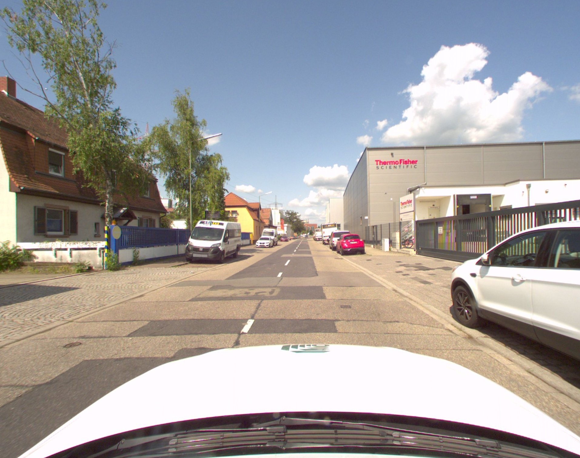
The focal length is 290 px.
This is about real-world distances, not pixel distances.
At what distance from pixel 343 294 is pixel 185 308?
3735 millimetres

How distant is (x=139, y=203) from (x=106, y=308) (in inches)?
732

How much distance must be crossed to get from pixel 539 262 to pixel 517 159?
34.5 meters

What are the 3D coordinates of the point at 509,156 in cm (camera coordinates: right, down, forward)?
(2294, -742, 2986)

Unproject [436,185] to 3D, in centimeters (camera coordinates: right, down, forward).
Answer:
(1411, -413, 2760)

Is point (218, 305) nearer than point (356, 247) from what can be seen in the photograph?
Yes

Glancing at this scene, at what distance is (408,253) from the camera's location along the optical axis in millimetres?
18055

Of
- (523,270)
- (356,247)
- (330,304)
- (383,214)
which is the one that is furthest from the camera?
(383,214)

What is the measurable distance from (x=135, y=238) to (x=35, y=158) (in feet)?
19.5

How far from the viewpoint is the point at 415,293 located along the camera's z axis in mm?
7316

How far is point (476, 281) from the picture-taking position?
171 inches

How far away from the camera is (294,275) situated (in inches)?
429

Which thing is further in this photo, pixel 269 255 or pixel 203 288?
pixel 269 255

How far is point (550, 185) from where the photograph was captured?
24524mm

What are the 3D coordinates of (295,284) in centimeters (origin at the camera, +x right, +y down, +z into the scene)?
(18, 164, 873)

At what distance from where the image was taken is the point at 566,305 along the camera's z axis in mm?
2800

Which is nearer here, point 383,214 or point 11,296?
point 11,296

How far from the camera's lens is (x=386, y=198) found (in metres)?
31.3

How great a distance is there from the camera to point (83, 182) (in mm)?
17944

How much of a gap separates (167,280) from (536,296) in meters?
10.1

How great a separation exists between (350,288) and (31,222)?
50.7 feet

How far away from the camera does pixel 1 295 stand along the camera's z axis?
7.78 m

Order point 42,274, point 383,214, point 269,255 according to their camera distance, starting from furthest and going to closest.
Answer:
point 383,214
point 269,255
point 42,274
